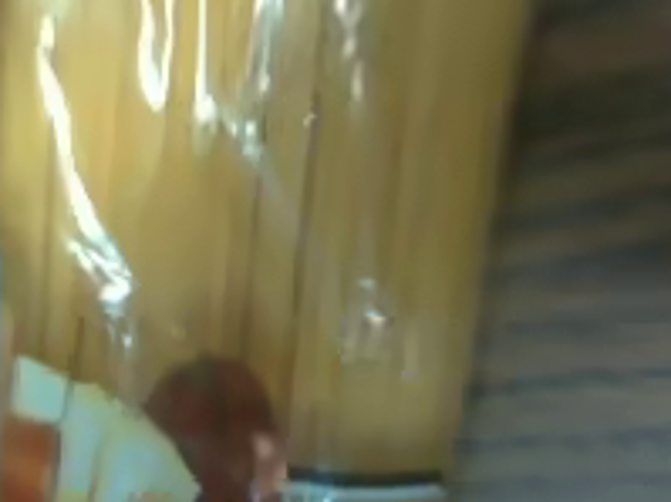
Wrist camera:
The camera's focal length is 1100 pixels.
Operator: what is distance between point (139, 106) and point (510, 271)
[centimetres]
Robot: My estimate is 5.9 centimetres.
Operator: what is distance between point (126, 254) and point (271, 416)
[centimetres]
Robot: My estimate is 2.4 centimetres.
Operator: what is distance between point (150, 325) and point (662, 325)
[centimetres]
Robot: My estimate is 6.6 centimetres.
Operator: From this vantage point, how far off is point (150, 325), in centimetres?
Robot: It's roughly 11.8 centimetres from the lens.
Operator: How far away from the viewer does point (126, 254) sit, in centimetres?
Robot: Close to 11.6 centimetres.
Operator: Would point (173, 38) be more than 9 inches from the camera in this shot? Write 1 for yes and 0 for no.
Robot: 0
